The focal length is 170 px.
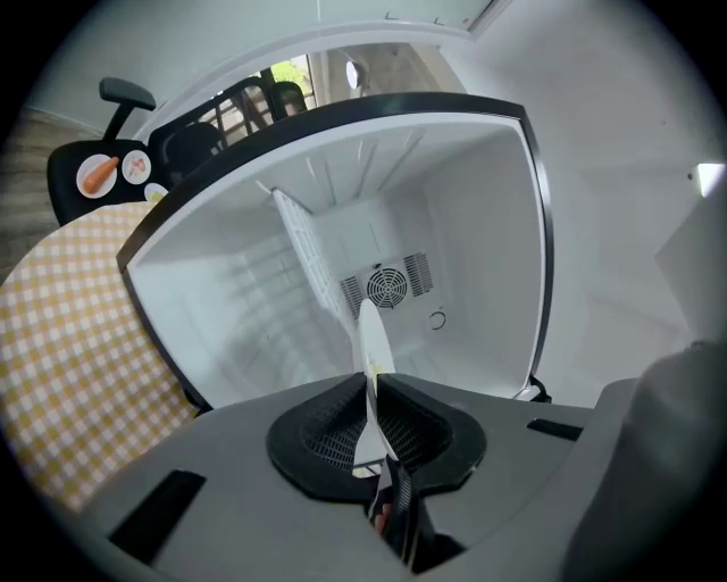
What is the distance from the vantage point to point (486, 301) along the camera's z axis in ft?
0.80

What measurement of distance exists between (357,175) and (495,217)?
6.65 inches

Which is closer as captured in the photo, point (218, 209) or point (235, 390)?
point (218, 209)

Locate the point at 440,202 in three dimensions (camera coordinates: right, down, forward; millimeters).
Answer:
(126, -151, 264)

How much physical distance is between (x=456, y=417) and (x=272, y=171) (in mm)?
171

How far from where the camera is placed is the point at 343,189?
0.19 m

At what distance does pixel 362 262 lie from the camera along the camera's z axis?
31.9cm

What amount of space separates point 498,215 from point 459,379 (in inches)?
10.84

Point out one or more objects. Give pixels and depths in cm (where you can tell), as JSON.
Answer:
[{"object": "plate", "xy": [373, 335]}, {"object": "fan grille", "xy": [386, 287], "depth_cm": 33.1}]

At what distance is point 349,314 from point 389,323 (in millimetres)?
88

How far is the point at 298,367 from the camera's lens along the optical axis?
35.2 centimetres

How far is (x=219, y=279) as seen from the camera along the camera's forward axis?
0.22 m

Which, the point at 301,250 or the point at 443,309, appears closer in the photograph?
the point at 301,250

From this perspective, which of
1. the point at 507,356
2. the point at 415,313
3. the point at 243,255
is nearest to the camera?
the point at 507,356

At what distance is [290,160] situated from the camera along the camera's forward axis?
9.3 centimetres

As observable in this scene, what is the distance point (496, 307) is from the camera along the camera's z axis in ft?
0.73

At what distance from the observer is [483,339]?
0.905 feet

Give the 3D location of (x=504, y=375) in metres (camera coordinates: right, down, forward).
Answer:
(0.234, 0.145, 0.228)
